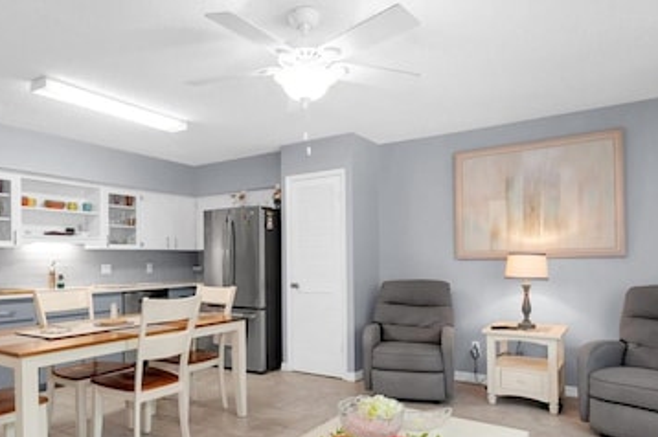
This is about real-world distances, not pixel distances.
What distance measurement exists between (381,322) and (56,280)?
130 inches

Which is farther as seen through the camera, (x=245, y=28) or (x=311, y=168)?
(x=311, y=168)

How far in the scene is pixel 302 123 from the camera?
14.9 feet

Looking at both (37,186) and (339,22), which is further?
(37,186)

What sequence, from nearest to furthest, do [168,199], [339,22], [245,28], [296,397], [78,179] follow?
1. [245,28]
2. [339,22]
3. [296,397]
4. [78,179]
5. [168,199]

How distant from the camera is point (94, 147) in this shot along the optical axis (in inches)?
198

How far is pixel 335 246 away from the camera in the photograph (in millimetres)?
4832

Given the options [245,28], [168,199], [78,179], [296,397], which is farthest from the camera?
[168,199]

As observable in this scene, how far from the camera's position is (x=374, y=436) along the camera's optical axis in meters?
1.56

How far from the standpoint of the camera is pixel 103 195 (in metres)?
5.15

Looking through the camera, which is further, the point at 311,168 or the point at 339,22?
the point at 311,168

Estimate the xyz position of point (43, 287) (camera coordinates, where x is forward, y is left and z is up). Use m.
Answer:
(4.73, 2.92, -0.71)

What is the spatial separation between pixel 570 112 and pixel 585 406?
243 centimetres

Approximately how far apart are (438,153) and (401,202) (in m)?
0.61

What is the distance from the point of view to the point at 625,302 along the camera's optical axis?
3760 mm

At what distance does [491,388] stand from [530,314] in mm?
803

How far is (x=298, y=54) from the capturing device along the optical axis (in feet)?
8.24

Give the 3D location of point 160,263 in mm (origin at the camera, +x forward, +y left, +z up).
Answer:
(6053, 2161, -585)

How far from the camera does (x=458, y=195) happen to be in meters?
4.77

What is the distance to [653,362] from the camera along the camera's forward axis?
3.42m

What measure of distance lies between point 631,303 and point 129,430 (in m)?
3.73

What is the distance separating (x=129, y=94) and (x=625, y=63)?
336cm

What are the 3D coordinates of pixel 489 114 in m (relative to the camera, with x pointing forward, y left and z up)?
(4.36, -1.35, 0.87)
